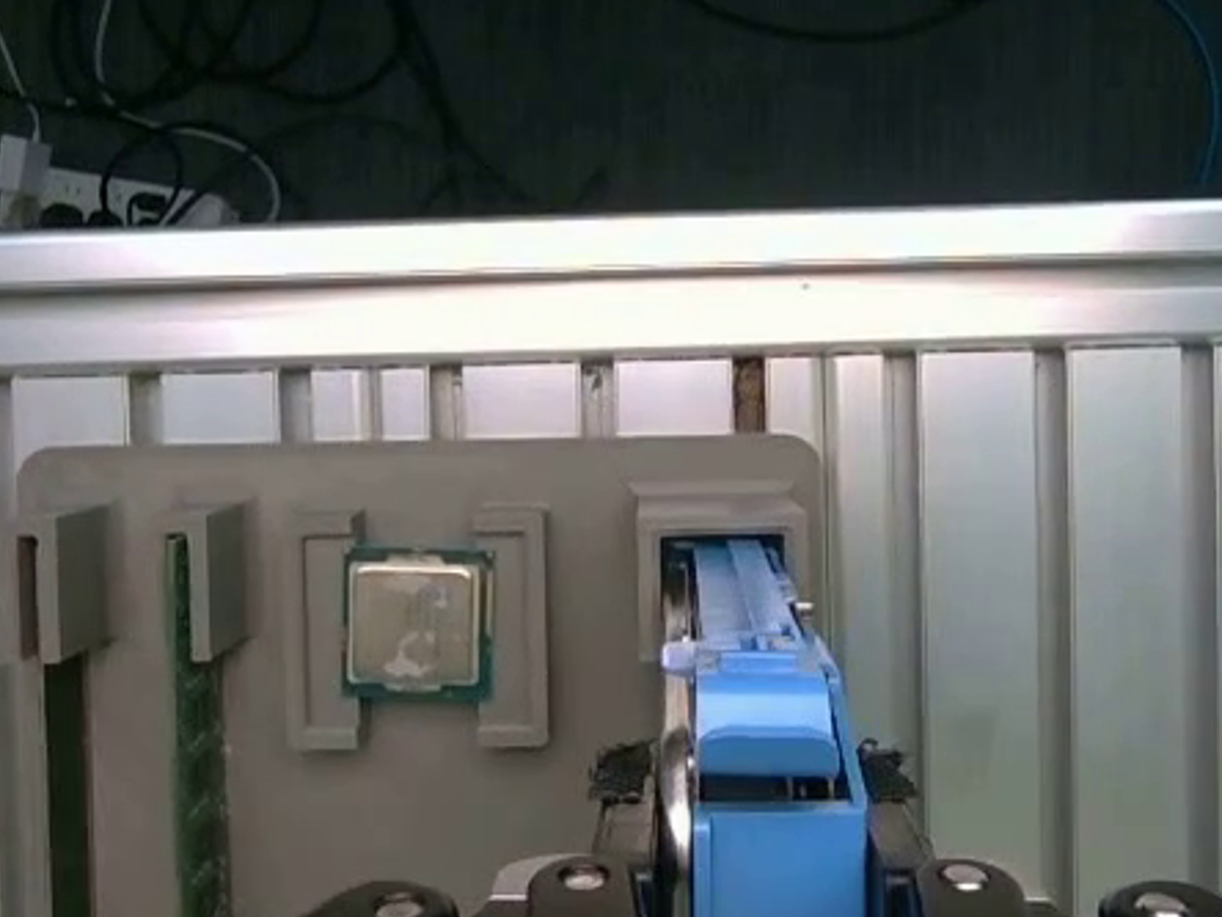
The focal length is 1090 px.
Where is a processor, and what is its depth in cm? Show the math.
Pixel: (414, 620)
Edges: (414, 696), (418, 553)
Span in the image = √((418 - 414)² + (696 - 553)²) = 143 px
Actual span ≈ 3.5 cm
Depth = focal length · actual span / span in the image = 1090 · 3.5 / 143 = 26.7 cm
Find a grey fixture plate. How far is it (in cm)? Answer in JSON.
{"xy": [587, 477], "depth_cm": 27.8}
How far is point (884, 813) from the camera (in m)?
0.133
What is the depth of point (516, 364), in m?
0.285
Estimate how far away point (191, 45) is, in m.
1.082
